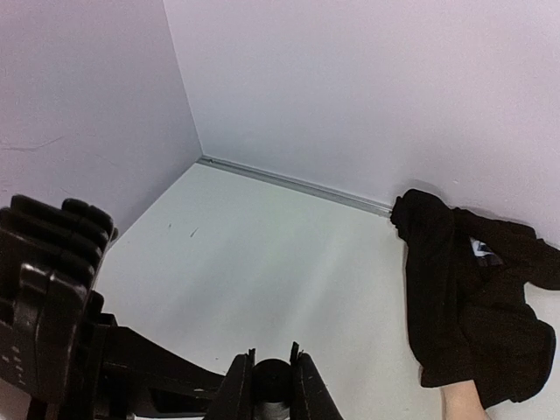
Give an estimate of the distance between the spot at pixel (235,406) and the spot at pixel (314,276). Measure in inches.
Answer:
Approximately 17.2 inches.
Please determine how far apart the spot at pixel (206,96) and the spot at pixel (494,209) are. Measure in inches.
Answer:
Approximately 25.9 inches.
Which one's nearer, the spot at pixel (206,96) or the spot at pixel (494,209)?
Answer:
The spot at pixel (494,209).
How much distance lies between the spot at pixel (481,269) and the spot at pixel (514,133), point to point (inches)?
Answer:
Approximately 9.0 inches.
